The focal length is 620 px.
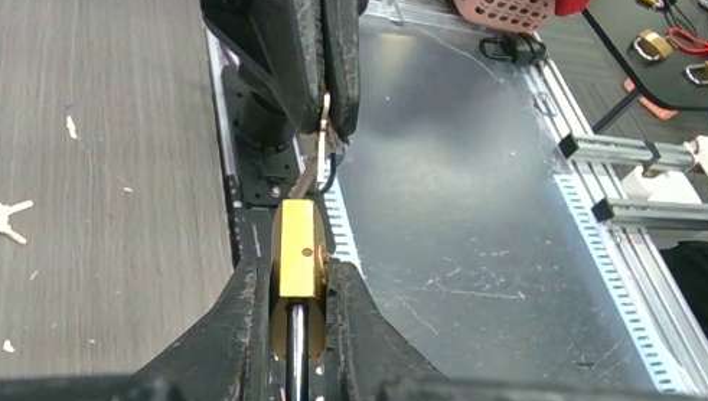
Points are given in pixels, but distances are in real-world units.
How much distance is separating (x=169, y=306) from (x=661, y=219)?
0.677m

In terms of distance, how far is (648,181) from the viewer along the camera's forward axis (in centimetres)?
94.6

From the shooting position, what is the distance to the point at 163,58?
2.328ft

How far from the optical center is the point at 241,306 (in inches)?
4.29

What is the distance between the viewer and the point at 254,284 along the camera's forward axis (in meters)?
0.122

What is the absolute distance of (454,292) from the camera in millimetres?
683

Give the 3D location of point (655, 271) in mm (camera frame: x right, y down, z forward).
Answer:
(390, 93, 844)

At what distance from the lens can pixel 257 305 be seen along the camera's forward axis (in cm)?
11.0

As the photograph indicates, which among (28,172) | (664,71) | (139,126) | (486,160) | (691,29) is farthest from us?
(691,29)

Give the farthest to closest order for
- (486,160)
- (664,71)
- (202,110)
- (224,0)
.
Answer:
(664,71)
(486,160)
(202,110)
(224,0)

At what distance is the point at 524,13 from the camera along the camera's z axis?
38.38 inches

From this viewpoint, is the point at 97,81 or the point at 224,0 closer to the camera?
the point at 224,0

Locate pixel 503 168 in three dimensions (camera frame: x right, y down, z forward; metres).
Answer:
(0.195, -0.043, 0.842)

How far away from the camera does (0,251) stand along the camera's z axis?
0.504 m

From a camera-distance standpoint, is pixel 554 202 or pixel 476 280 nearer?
pixel 476 280

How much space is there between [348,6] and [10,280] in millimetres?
453

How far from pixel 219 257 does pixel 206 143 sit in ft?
0.458

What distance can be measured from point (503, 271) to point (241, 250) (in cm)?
30.9

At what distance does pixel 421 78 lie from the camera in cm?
88.5

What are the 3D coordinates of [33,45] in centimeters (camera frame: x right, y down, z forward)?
(-34.5, -16.7, 64.3)

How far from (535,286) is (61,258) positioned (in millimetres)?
514

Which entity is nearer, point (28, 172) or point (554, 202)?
point (28, 172)

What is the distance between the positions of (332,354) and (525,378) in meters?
0.615
